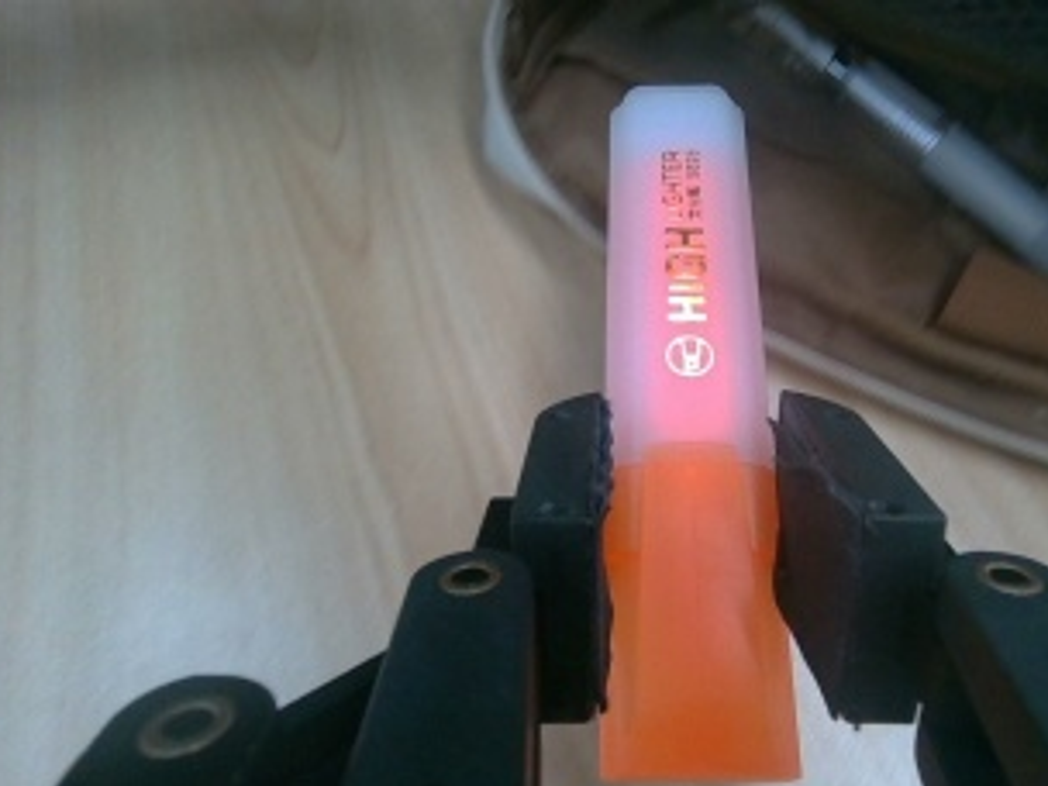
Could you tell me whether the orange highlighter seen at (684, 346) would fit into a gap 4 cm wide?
Yes.
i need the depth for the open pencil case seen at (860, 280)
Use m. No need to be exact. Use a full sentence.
The range from the camera to the open pencil case seen at (860, 280) is 0.17 m.
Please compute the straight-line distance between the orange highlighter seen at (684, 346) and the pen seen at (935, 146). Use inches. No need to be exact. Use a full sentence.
The orange highlighter seen at (684, 346) and the pen seen at (935, 146) are 5 in apart.
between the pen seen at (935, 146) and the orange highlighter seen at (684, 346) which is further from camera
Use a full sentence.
Of the pair the pen seen at (935, 146) and the orange highlighter seen at (684, 346), the one farther out is the pen.
